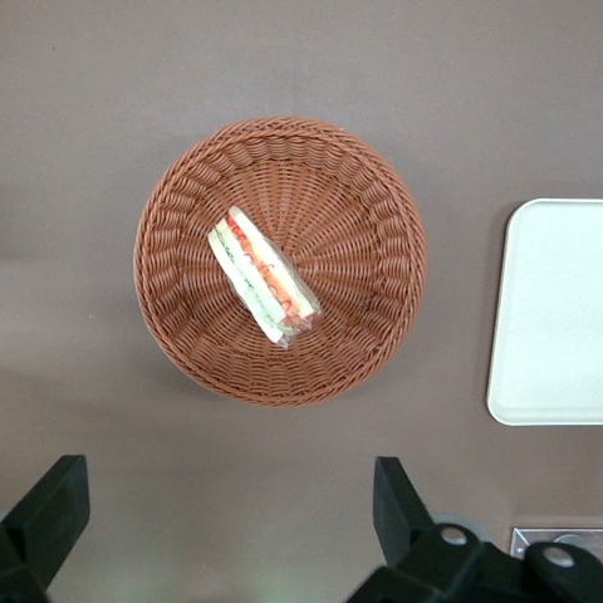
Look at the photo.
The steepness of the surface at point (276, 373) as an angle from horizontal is 54°.
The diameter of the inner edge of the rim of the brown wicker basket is 27.3 cm.
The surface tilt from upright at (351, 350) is 34°.
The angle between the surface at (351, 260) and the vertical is 87°.
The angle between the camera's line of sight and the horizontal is 77°.
